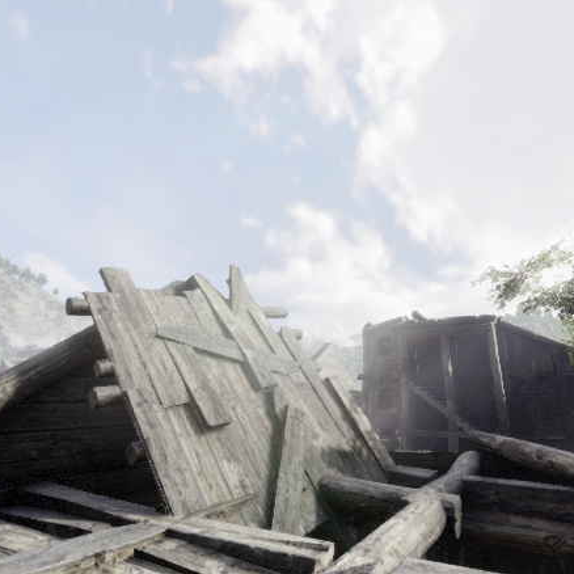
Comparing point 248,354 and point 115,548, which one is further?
point 248,354

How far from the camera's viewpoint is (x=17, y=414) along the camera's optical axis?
551cm

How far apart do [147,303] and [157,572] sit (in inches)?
151

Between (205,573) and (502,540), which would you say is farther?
(502,540)

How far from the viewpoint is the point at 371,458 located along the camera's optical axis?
6.69 metres

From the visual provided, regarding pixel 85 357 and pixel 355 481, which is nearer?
pixel 355 481

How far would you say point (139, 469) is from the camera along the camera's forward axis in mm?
6627

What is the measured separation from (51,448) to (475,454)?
7.25m

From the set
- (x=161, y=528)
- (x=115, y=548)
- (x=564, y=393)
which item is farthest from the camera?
(x=564, y=393)

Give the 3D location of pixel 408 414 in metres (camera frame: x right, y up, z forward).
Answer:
(6.18, -6.58, 20.53)

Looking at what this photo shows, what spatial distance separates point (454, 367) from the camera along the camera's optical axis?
21.9 metres

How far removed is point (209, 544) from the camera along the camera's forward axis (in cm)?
361

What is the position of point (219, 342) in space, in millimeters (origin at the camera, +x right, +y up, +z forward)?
(-1008, -907, 6580)

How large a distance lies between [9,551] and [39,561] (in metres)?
0.96

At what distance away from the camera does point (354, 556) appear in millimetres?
2949

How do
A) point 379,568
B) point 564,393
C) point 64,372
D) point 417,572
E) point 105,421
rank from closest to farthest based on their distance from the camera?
point 379,568 → point 417,572 → point 64,372 → point 105,421 → point 564,393

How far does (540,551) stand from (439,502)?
2.19 m

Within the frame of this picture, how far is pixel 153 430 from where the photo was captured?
4861 mm

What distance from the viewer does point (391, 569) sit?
308 centimetres

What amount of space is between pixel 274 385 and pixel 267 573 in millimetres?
3447

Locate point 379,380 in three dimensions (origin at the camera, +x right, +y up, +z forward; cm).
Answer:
(504, -518, 2203)

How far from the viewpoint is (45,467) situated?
18.7 ft

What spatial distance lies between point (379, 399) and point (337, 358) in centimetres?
859
